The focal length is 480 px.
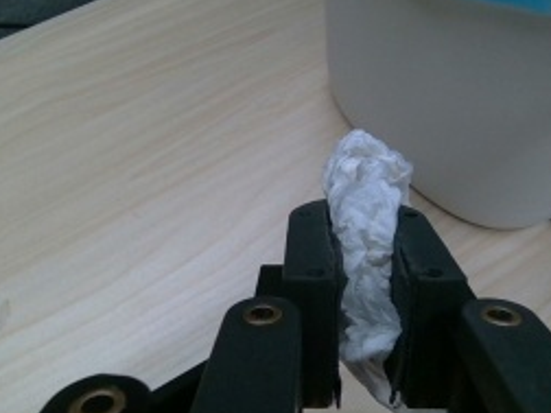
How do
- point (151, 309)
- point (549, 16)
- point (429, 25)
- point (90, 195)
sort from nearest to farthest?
point (549, 16)
point (429, 25)
point (151, 309)
point (90, 195)

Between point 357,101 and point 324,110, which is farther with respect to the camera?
point 324,110

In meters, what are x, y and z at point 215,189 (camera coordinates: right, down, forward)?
(-0.035, -0.010, 0.288)

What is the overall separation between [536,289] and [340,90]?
6.20 inches

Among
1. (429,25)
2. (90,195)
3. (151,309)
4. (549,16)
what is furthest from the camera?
(90,195)

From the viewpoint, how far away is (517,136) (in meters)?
0.19

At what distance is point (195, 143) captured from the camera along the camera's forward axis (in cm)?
30.7

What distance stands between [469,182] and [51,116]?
26.9cm

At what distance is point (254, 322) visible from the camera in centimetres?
7.2

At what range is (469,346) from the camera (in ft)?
0.23

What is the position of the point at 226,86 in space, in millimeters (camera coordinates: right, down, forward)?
(-33, -82, 330)

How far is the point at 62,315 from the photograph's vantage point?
0.840 feet

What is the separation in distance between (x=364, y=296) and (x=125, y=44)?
330mm

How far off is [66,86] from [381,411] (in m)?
0.29

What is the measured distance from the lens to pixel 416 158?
0.25 metres

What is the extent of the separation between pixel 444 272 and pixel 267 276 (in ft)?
0.11

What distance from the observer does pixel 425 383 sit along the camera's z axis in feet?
0.27

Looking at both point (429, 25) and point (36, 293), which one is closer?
point (429, 25)

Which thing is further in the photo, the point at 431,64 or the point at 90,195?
the point at 90,195

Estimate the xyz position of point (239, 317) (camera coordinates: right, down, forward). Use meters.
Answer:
(-0.005, 0.017, 0.073)

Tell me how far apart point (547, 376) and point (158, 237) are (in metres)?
0.24

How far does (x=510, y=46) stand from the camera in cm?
15.7

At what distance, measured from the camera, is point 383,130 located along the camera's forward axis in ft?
0.85
